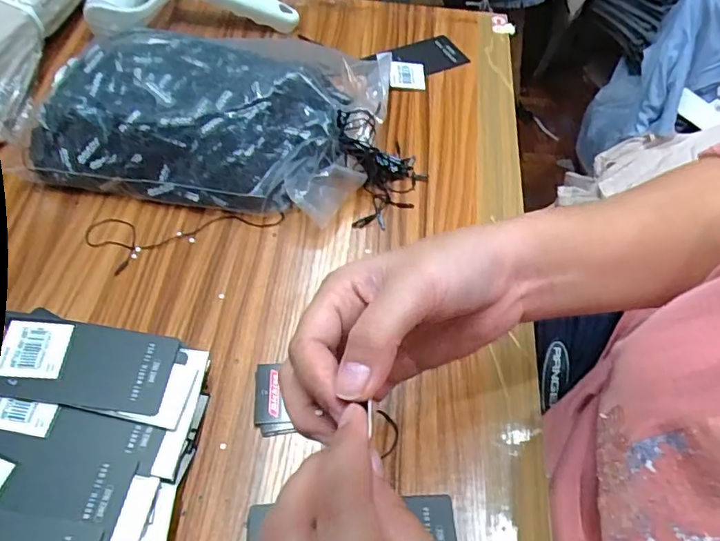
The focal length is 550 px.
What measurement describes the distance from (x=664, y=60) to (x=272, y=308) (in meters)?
0.892

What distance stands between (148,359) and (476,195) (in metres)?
0.270

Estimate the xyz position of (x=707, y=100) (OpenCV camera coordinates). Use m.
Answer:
(0.656, -0.321, 1.032)

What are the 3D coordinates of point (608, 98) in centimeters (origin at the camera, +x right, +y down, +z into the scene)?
(70.2, -48.6, 154.3)

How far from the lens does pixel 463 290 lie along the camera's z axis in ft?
0.730

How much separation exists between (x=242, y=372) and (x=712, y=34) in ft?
3.309

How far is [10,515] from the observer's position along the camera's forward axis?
0.258 metres

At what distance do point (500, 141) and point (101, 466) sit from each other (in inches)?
15.30

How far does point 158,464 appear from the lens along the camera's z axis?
0.939ft

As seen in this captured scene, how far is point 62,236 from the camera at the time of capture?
0.401 meters

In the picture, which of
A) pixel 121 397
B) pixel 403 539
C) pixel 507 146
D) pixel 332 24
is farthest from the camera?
pixel 332 24

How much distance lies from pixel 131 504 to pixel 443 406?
181 mm

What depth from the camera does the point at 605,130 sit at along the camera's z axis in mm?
1524

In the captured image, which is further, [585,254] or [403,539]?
[585,254]

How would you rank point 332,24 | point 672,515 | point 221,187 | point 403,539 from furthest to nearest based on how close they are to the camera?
point 332,24
point 221,187
point 672,515
point 403,539

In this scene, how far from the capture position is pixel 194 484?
30.5 cm

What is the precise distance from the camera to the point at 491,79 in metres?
0.528

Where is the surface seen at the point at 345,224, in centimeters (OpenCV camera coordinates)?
(-1.1, -3.5, 41.9)

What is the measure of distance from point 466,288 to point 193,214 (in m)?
0.259

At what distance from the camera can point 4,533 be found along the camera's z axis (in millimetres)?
254

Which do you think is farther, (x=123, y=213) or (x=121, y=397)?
(x=123, y=213)

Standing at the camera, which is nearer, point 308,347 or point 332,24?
point 308,347

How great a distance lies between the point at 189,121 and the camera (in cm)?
40.9
